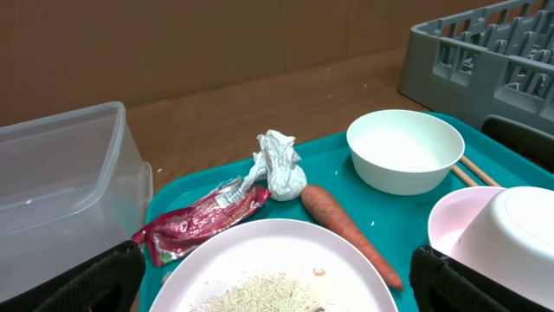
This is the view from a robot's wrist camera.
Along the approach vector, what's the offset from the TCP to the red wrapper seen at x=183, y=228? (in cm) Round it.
14cm
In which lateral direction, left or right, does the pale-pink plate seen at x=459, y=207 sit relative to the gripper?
Right
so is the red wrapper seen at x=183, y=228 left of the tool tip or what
Yep
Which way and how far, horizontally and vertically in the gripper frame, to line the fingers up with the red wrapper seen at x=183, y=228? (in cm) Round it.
9cm to the left / 11cm down
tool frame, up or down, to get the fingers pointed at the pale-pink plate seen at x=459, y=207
Down
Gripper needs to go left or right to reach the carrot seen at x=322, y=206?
Right
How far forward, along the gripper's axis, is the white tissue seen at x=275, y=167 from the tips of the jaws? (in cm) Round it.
19cm
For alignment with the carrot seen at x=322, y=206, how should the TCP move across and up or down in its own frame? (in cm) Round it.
4cm to the right / 9cm down
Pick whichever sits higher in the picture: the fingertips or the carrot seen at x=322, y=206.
The carrot seen at x=322, y=206
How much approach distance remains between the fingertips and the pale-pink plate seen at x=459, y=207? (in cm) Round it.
13cm
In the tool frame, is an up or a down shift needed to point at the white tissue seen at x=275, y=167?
Down
